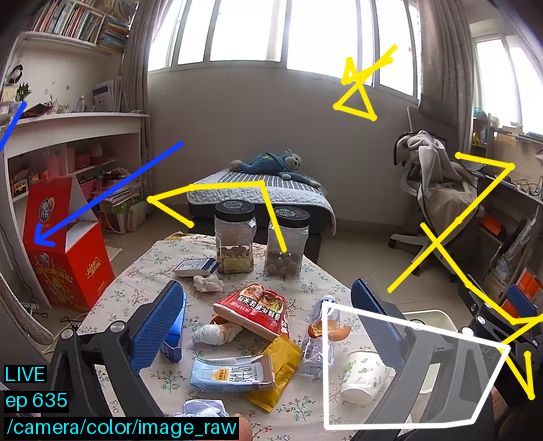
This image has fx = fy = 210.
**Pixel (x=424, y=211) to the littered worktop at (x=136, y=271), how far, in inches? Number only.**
46.2

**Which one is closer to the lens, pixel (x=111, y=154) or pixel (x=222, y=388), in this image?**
pixel (x=222, y=388)

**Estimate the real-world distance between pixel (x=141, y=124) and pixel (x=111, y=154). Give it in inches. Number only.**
11.9

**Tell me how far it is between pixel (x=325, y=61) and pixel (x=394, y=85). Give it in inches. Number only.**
20.6

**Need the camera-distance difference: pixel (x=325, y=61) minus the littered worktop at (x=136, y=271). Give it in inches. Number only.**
22.9

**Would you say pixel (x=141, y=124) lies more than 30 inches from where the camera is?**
Yes.

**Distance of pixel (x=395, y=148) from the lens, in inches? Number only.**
40.5

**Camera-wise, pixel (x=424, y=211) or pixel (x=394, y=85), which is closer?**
pixel (x=424, y=211)

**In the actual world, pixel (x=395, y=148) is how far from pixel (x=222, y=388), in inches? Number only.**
52.9

